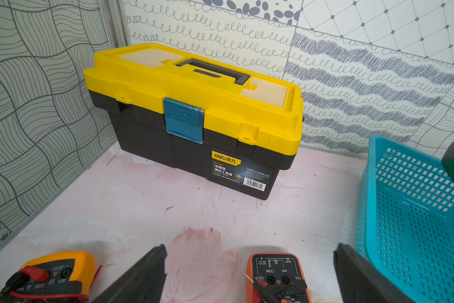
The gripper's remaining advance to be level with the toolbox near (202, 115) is 19.6 centimeters.
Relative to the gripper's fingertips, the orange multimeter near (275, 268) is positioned 3.2 centimeters right, 14.6 centimeters down and 8.7 centimeters forward.
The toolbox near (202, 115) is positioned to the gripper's left.
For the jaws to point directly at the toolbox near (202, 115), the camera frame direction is up.
